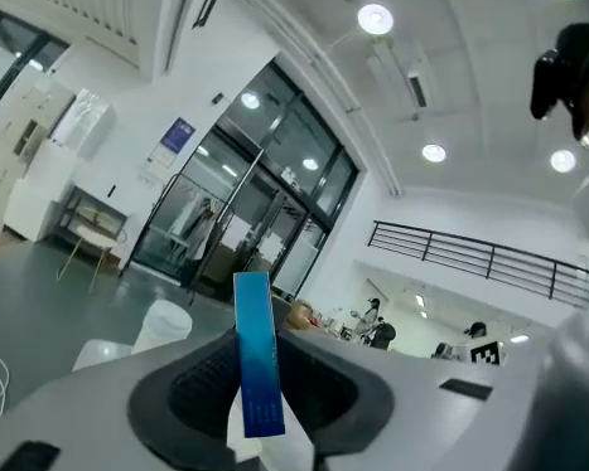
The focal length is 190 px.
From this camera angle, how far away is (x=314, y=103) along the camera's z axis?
12.200 ft

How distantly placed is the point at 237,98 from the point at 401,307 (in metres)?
7.401

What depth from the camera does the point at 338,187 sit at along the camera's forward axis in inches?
188.78

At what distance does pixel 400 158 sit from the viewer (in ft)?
15.258

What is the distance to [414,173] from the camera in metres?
4.819

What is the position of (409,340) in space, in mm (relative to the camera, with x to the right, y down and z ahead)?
(3785, 3292, 5370)

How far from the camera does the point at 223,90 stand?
2.277 m

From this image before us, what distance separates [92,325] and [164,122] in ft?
7.842

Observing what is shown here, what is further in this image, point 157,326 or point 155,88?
point 155,88

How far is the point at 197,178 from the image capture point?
8.348ft

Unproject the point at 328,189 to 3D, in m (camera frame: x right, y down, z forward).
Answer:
(0.827, -1.097, 4.538)

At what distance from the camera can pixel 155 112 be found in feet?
5.745

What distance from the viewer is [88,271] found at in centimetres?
125.4

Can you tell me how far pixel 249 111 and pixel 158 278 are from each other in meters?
3.167

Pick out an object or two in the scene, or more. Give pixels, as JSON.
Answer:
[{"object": "package", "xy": [255, 357]}]

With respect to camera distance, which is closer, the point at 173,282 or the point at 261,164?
the point at 173,282

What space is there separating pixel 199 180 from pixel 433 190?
584.6 centimetres

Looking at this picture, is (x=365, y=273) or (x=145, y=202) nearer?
(x=145, y=202)
